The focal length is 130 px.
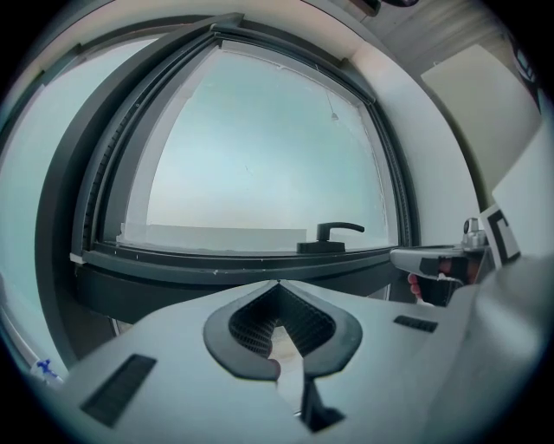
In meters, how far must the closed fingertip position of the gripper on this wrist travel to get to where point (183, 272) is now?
0.112

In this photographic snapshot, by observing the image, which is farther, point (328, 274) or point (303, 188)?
point (303, 188)

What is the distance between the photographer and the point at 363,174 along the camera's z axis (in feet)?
1.345

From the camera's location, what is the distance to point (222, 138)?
9.32 inches

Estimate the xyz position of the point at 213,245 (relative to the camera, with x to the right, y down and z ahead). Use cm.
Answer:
(-10.8, 4.3, 20.5)

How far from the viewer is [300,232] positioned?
271mm

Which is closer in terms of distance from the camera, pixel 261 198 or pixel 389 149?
pixel 261 198

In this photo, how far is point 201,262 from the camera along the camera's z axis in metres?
0.136

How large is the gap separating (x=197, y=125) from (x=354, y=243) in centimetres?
48.7

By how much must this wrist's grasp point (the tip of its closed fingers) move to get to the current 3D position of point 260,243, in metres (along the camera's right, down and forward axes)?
(-0.040, -0.011, 0.126)

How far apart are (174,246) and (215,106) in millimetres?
326

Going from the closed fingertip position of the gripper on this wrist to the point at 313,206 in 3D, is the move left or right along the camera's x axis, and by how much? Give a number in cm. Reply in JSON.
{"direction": "right", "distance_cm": 7.7}

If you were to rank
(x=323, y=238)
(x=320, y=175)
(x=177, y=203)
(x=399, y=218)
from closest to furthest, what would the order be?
(x=177, y=203) → (x=323, y=238) → (x=320, y=175) → (x=399, y=218)

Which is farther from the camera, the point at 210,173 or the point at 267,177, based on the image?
the point at 267,177

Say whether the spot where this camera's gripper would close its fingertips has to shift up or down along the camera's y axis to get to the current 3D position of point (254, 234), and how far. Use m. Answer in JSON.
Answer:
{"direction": "up", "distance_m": 0.027}

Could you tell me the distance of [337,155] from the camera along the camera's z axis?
0.367 m

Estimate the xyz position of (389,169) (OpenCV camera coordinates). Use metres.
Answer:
(0.462, -0.208, 0.419)

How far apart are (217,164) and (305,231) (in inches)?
8.82

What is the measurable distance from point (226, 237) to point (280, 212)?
11.5 centimetres

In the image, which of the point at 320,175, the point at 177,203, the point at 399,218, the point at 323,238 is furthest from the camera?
the point at 399,218

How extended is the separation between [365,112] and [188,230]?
904mm

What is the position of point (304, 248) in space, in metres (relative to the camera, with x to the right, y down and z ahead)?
(0.049, 0.051, 0.230)

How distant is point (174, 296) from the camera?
0.118 metres

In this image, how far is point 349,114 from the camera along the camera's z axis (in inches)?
18.68

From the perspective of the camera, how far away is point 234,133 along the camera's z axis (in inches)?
9.79

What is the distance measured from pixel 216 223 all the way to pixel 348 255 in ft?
0.812

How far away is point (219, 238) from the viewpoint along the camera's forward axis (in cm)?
21.1
